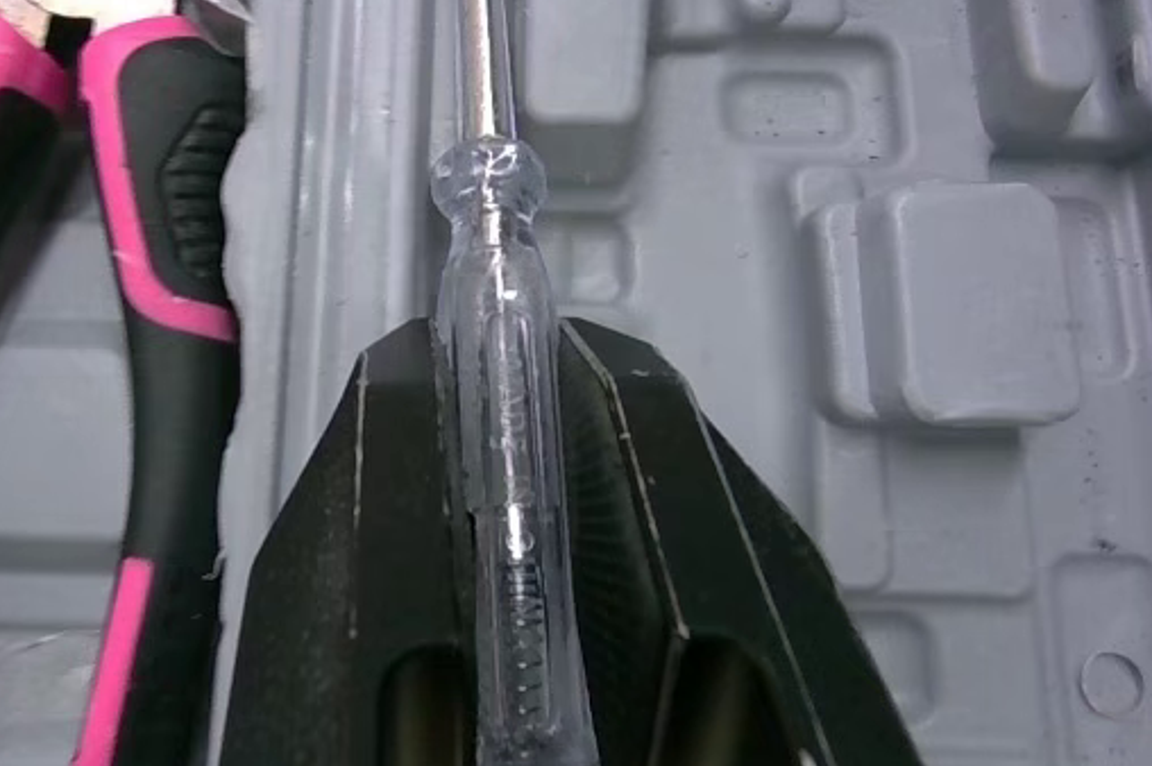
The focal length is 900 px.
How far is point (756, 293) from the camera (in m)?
0.12
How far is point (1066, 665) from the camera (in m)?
0.11
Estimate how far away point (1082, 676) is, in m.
0.11
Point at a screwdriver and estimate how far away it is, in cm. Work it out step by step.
Position in the image: (490, 186)
Endpoints: (435, 313), (551, 305)
Span in the image = √((551 - 435)² + (313 - 305)²) = 116 px
Real span ≈ 1.4 cm
Depth = focal length × real span / span in the image = 900 × 1.4 / 116 = 10.9 cm
